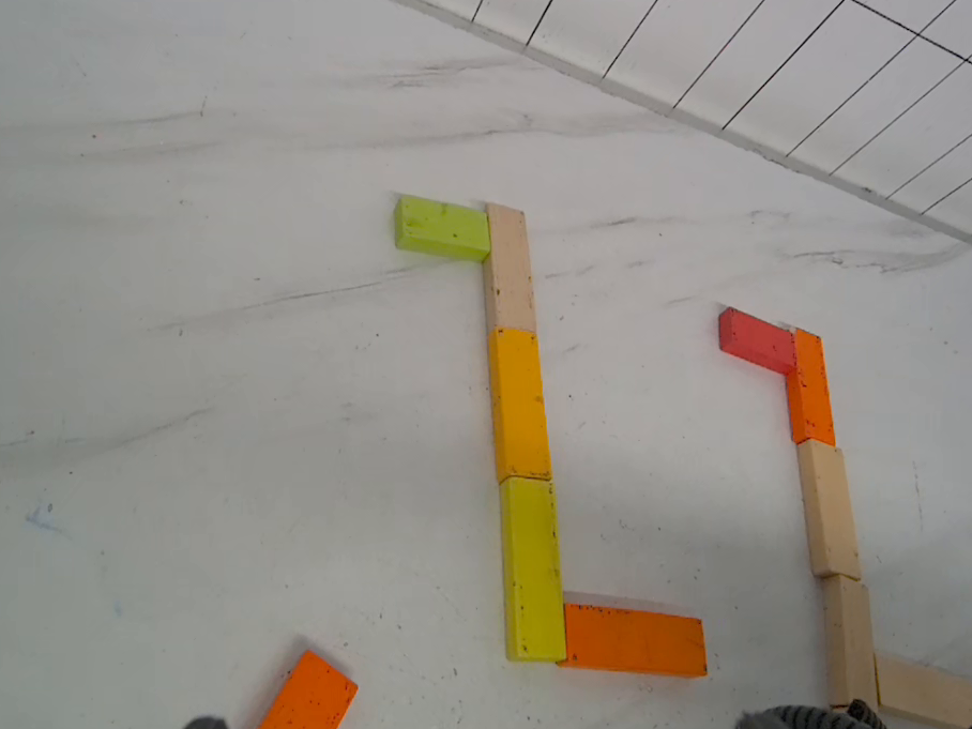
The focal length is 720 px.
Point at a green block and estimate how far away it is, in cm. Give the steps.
Position in the image: (433, 226)
Opposite edges: (395, 220), (489, 237)
Apparent size = sqrt((489 - 395)**2 + (237 - 220)**2) = 96 px
True size ~ 6.2 cm
Distance from the camera = focal length * true size / apparent size = 720 * 6.2 / 96 = 46.5 cm
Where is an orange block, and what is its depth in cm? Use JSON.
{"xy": [639, 641], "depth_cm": 39.2}
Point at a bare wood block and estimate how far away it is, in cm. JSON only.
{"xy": [925, 695], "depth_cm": 45.7}
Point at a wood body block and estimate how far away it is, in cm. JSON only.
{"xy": [532, 588], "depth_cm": 38.0}
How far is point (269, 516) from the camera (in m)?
0.355
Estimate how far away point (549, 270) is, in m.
0.497
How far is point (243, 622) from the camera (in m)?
0.331
